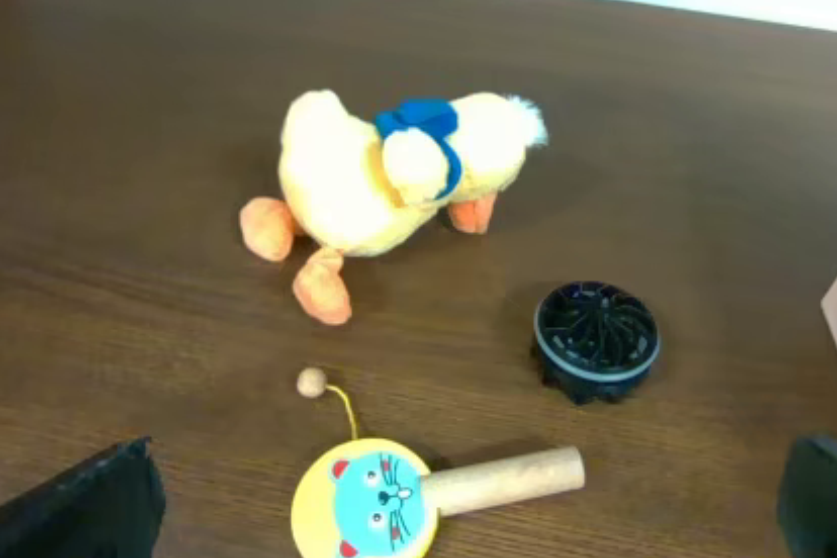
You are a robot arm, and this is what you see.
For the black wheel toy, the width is 2.0 in.
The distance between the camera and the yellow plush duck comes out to 11.0 in.
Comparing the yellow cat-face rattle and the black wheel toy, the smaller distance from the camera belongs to the yellow cat-face rattle.
